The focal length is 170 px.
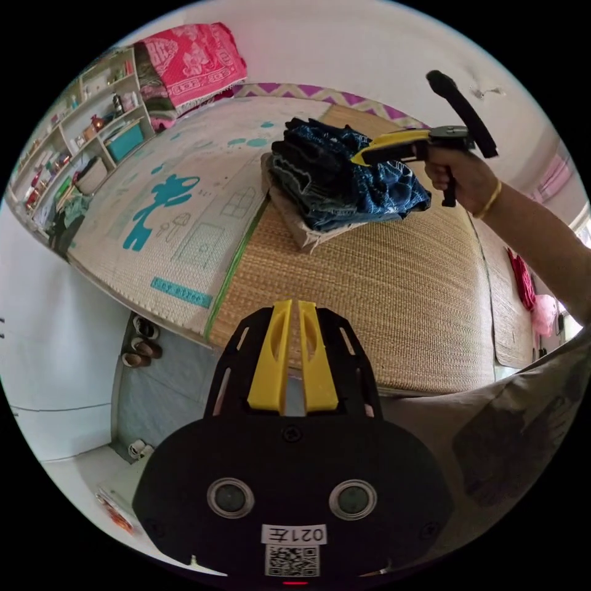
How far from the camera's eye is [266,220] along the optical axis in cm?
40.1

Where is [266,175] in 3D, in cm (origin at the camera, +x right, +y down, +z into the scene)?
(-8.3, -33.7, 39.5)

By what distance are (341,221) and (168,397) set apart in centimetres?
137.0

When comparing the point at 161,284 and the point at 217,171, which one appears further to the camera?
the point at 217,171

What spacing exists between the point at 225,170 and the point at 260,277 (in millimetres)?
451

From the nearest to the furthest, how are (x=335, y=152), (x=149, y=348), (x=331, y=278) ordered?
(x=335, y=152) < (x=331, y=278) < (x=149, y=348)

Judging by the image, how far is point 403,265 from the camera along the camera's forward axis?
1.317ft

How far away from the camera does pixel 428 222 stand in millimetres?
473

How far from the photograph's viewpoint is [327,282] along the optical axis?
0.36 meters

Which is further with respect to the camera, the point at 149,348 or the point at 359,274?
the point at 149,348

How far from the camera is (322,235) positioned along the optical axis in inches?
15.00

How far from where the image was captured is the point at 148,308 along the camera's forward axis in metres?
0.31

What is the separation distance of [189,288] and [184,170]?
1.766 feet

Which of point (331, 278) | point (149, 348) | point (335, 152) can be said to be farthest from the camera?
point (149, 348)

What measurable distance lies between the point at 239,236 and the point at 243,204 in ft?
0.38

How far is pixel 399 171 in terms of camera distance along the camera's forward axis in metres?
0.30

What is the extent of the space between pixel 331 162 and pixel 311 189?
6.7cm

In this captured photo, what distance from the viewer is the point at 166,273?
33.5cm

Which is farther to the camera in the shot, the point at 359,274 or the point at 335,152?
the point at 359,274

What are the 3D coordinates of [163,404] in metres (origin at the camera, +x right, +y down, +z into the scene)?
(-0.916, 0.712, 0.832)

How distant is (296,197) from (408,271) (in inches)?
13.25

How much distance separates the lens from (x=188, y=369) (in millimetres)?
941

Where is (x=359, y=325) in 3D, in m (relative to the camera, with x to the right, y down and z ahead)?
(0.127, 0.053, 0.340)
